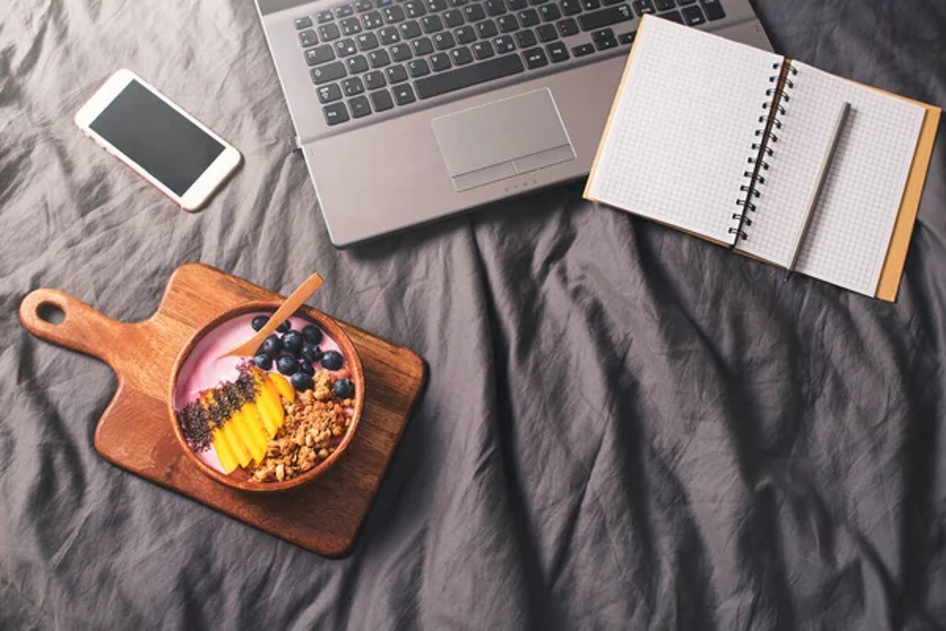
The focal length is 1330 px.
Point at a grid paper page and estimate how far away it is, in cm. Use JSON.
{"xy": [858, 180], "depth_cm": 111.3}
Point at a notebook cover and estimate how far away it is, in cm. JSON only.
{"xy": [908, 204], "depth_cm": 111.4}
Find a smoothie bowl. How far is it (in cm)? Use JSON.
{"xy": [267, 399], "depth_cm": 101.0}
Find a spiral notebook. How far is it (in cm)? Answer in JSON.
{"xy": [765, 156], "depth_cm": 111.1}
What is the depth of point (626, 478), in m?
1.030
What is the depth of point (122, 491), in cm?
102.4
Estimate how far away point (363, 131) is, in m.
1.100
